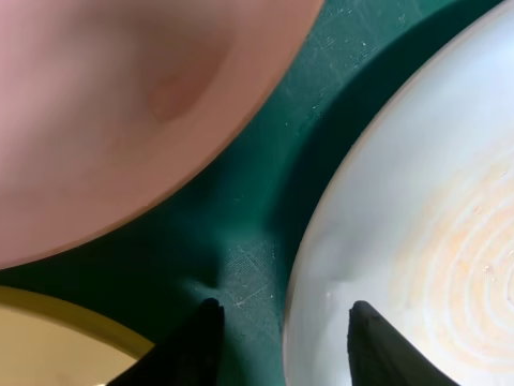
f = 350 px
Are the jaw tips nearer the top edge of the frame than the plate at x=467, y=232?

No.

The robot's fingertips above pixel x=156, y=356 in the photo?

Yes.

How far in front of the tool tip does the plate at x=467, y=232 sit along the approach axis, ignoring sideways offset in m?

Approximately 0.022 metres.

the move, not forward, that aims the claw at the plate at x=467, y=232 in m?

Shift 0.058 metres to the right and 0.014 metres up.

